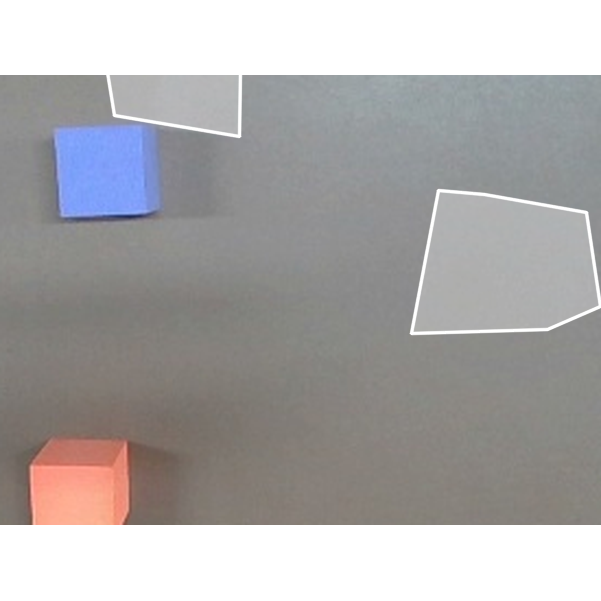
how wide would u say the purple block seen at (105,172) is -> 7.2 centimeters.
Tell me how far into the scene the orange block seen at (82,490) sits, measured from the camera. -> 62.3 centimeters.
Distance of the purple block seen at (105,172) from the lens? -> 57.6 centimeters.
